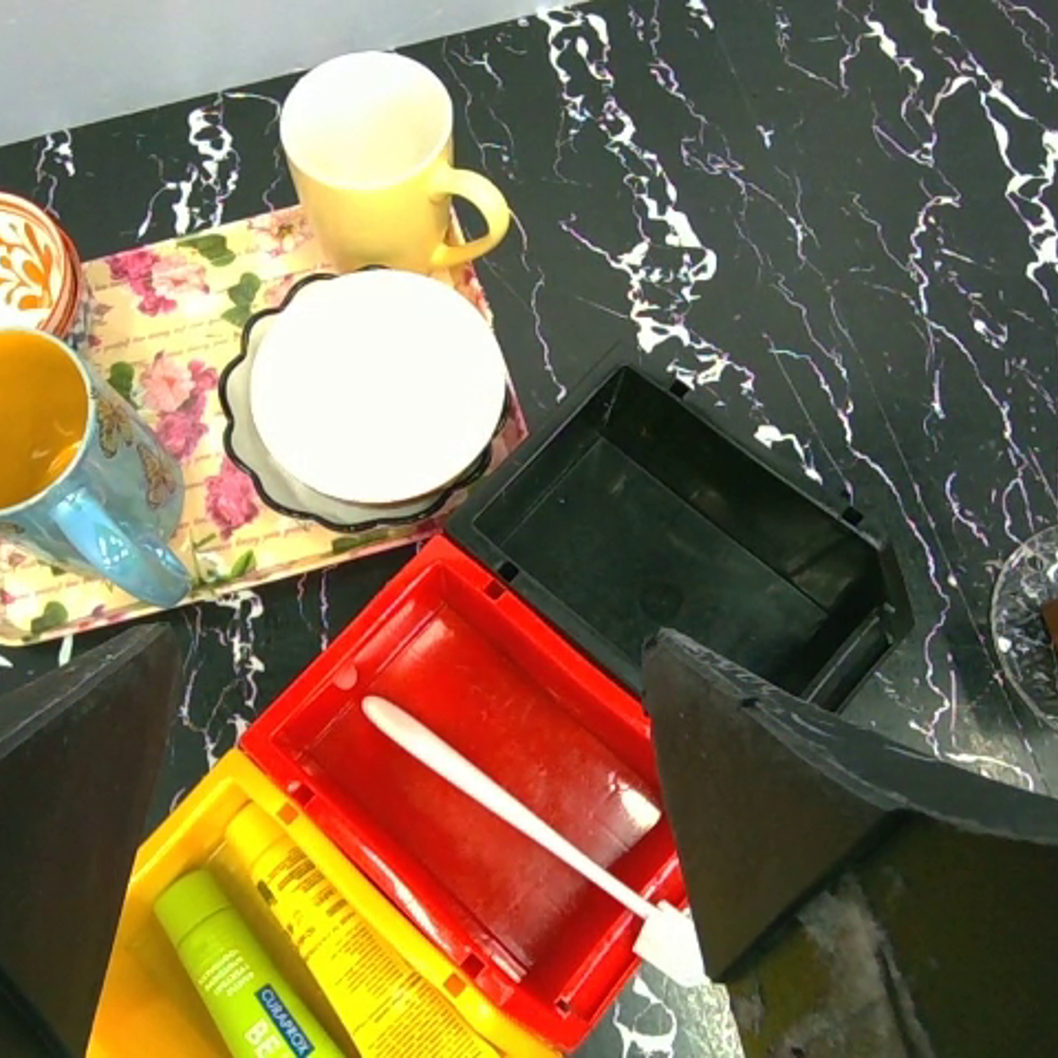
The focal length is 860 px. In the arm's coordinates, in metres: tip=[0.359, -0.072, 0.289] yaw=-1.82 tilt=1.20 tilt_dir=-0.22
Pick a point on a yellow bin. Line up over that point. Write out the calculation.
Yellow bin: pixel (148, 951)
Spot straight below the gripper: (449, 764)
Error right in the image ≈ -0.135 m
Error up in the image ≈ -0.081 m
Image right, in the arm's axes = (cos(yaw), sin(yaw)) = (cos(-1.82), sin(-1.82)) = (-0.247, -0.969)
Image up, in the arm's axes = (-sin(yaw), cos(yaw)) = (0.969, -0.247)
Move = error right * image right + error up * image up = -0.135 * (-0.247, -0.969) + (-0.081) * (0.969, -0.247) = (-0.045, 0.151) m
Target = tip + move = (0.359, -0.072) + (-0.045, 0.151) = (0.314, 0.079) m
Length of the move = sqrt((-0.045)^2 + 0.151^2) = 0.158 m
Lined up before moving (within 0.02 m)? 0.158 >= 0.02, so no
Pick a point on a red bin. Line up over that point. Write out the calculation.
Red bin: pixel (457, 662)
Spot straight below the gripper: (449, 764)
Error right in the image ≈ 0.004 m
Error up in the image ≈ 0.049 m
Image right, in the arm's axes = (cos(yaw), sin(yaw)) = (cos(-1.82), sin(-1.82)) = (-0.247, -0.969)
Image up, in the arm's axes = (-sin(yaw), cos(yaw)) = (0.969, -0.247)
Move = error right * image right + error up * image up = 0.004 * (-0.247, -0.969) + 0.049 * (0.969, -0.247) = (0.046, -0.016) m
Target = tip + move = (0.359, -0.072) + (0.046, -0.016) = (0.405, -0.088) m
Length of the move = sqrt(0.046^2 + (-0.016)^2) = 0.049 m
Lined up before moving (within 0.02 m)? 0.049 >= 0.02, so no
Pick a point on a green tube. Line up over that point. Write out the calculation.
Green tube: pixel (236, 979)
Spot straight below the gripper: (449, 764)
Error right in the image ≈ -0.088 m
Error up in the image ≈ -0.088 m
Image right, in the arm's axes = (cos(yaw), sin(yaw)) = (cos(-1.82), sin(-1.82)) = (-0.247, -0.969)
Image up, in the arm's axes = (-sin(yaw), cos(yaw)) = (0.969, -0.247)
Move = error right * image right + error up * image up = -0.088 * (-0.247, -0.969) + (-0.088) * (0.969, -0.247) = (-0.064, 0.107) m
Target = tip + move = (0.359, -0.072) + (-0.064, 0.107) = (0.295, 0.035) m
Length of the move = sqrt((-0.064)^2 + 0.107^2) = 0.125 m
Lined up before moving (within 0.02 m)? 0.125 >= 0.02, so no
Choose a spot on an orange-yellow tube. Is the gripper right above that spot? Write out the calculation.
Orange-yellow tube: pixel (347, 951)
Spot straight below the gripper: (449, 764)
Error right in the image ≈ -0.041 m
Error up in the image ≈ -0.077 m
Image right, in the arm's axes = (cos(yaw), sin(yaw)) = (cos(-1.82), sin(-1.82)) = (-0.247, -0.969)
Image up, in the arm's axes = (-sin(yaw), cos(yaw)) = (0.969, -0.247)
Move = error right * image right + error up * image up = -0.041 * (-0.247, -0.969) + (-0.077) * (0.969, -0.247) = (-0.064, 0.059) m
Target = tip + move = (0.359, -0.072) + (-0.064, 0.059) = (0.295, -0.013) m
Length of the move = sqrt((-0.064)^2 + 0.059^2) = 0.087 m
Lined up (within 0.02 m)? 0.087 >= 0.02, so no
